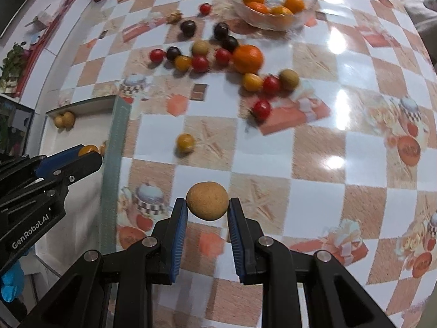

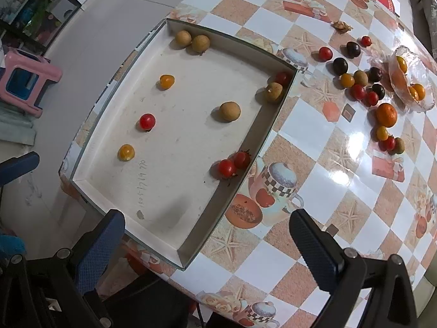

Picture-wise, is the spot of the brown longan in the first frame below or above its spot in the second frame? below
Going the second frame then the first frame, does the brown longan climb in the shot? no
